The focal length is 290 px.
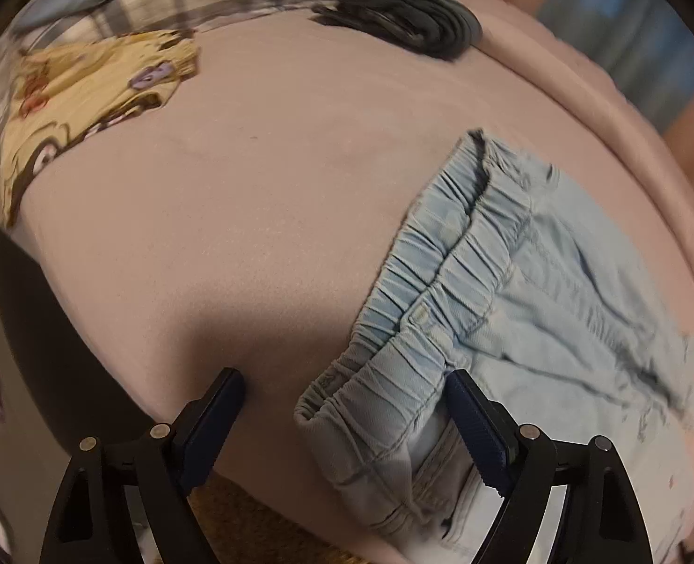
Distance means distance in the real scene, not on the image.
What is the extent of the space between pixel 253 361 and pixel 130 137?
186 mm

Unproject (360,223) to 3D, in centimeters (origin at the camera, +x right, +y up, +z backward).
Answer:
(0.6, 2.9, -13.7)

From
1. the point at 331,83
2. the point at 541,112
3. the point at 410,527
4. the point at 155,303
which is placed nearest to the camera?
the point at 410,527

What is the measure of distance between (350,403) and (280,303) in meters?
0.049

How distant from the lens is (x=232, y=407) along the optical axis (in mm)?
88

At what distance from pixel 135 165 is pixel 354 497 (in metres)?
0.208

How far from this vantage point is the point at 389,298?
113 mm

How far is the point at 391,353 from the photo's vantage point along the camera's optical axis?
97 mm

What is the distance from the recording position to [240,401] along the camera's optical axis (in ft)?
0.307

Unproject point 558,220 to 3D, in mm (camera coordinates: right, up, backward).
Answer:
(129, 39, -138)

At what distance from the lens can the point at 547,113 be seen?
0.291 m

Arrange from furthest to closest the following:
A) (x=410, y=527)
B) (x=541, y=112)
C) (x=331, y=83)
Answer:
(x=541, y=112)
(x=331, y=83)
(x=410, y=527)

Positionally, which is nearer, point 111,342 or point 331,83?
point 111,342

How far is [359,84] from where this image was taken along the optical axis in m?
0.202

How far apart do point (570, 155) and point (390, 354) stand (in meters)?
0.345

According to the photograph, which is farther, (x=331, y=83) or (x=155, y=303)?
(x=331, y=83)

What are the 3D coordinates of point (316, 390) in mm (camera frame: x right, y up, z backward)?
(-11, -40, -100)

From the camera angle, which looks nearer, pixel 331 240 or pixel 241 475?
pixel 241 475

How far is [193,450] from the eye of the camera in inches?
2.41

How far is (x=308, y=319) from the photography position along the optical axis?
0.372 feet

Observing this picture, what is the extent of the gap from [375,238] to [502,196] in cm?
7.4

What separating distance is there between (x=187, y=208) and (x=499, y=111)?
1.013 feet

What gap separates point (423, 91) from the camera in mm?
218
